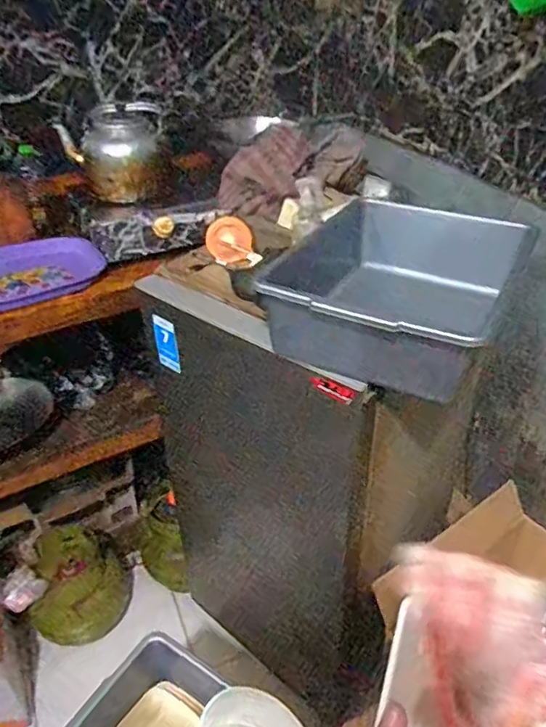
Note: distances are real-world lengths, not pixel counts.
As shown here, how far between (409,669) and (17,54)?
1709mm

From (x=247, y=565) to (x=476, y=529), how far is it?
0.70 metres

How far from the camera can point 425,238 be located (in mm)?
1015

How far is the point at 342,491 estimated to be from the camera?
150.5 centimetres

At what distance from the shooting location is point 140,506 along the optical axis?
162.6 cm

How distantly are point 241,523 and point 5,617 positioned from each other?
64.8 centimetres

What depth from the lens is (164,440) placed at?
1636 mm

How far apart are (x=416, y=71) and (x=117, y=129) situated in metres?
0.83

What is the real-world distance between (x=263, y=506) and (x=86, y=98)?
1.32m

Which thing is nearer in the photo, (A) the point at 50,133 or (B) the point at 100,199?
(B) the point at 100,199

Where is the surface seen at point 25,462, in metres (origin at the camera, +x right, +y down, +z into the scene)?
(-0.665, 0.266, 1.487)

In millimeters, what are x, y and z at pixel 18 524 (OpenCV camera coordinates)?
(-701, 443, 1527)

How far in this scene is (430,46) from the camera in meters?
1.46

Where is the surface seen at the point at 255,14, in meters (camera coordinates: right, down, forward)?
(-0.058, -1.129, 1.794)

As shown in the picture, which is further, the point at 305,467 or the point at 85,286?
the point at 305,467

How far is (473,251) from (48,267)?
96.3cm

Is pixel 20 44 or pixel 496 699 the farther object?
pixel 20 44

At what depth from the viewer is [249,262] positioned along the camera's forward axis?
1.05 metres

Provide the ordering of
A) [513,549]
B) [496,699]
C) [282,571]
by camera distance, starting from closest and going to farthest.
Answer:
[496,699] < [513,549] < [282,571]

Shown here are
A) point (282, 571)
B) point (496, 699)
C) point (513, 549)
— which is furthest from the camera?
point (282, 571)

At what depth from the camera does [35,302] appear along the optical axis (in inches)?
49.23

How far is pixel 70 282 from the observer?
1336 mm

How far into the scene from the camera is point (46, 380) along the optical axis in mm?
1566
